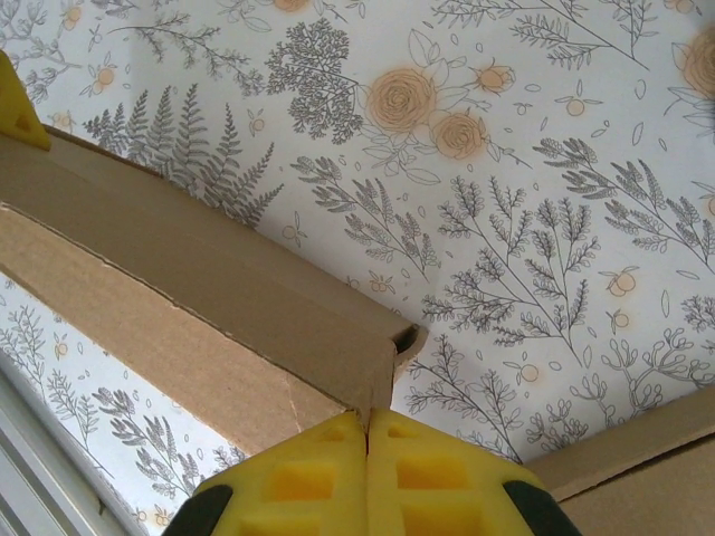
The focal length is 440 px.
Relative to the end effector, the box at pixel (639, 479) falls on the right.
In the wrist view, the vertical jog that puts the tool tip in line with the box at pixel (639, 479) is 8.8cm down.
Moving straight along its axis, the tool tip reaches the level of the box at pixel (639, 479) after 5.8cm.
